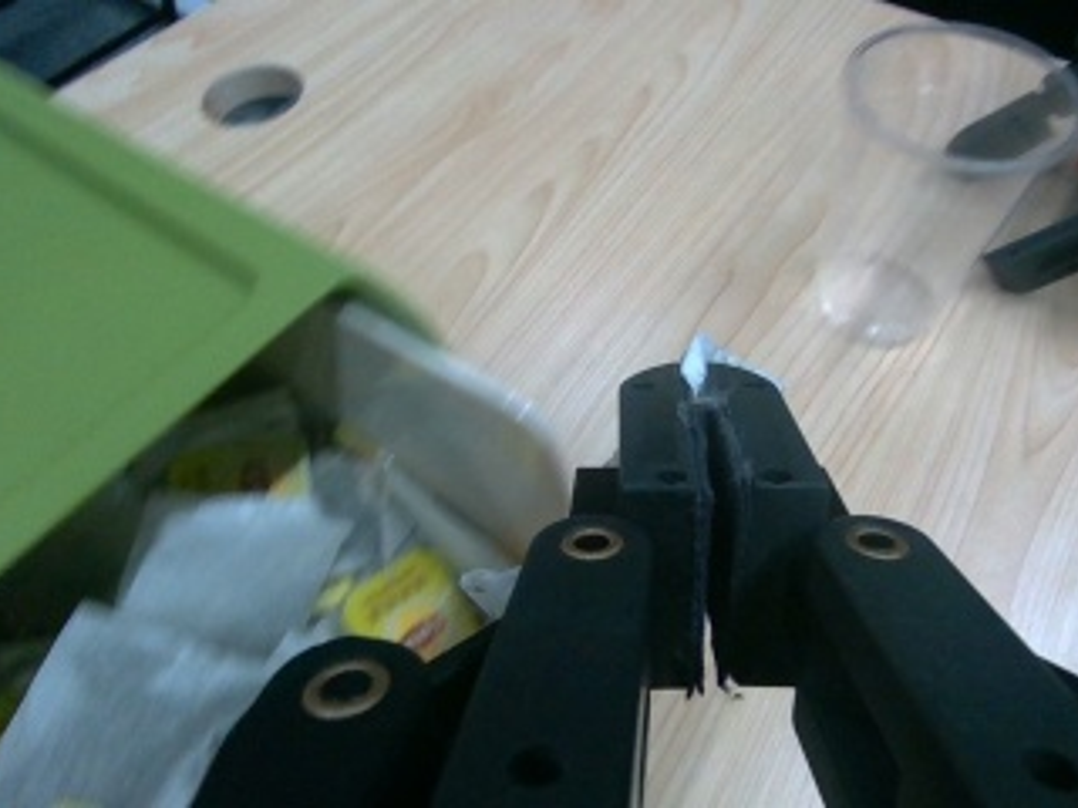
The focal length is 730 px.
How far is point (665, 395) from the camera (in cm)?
10.7
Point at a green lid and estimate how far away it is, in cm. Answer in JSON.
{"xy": [106, 284], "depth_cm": 13.4}
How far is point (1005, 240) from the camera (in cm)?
30.9
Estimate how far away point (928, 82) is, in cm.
24.2
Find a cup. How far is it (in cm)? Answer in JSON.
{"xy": [968, 109], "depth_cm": 24.2}
